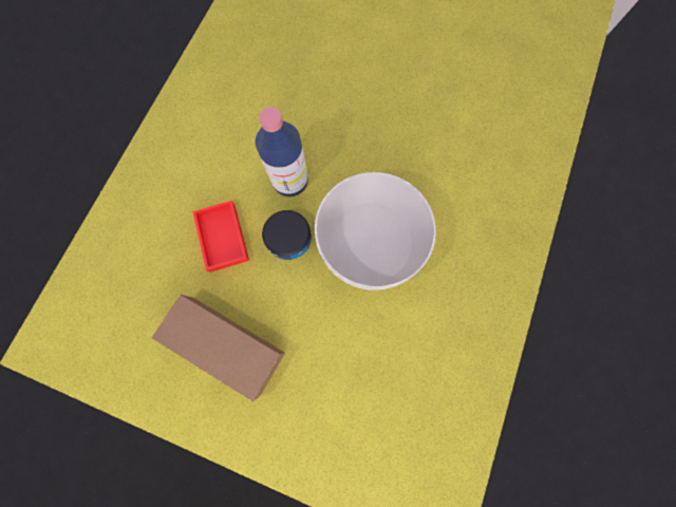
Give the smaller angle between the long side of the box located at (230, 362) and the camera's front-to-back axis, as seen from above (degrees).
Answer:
60
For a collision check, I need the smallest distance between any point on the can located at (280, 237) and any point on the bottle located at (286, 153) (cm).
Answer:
3.8
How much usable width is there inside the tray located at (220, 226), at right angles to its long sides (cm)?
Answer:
6.3
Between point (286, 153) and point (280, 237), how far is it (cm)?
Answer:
14.9
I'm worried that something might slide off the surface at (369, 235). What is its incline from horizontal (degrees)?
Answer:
0
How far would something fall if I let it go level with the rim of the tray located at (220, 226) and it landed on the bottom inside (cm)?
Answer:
1.6
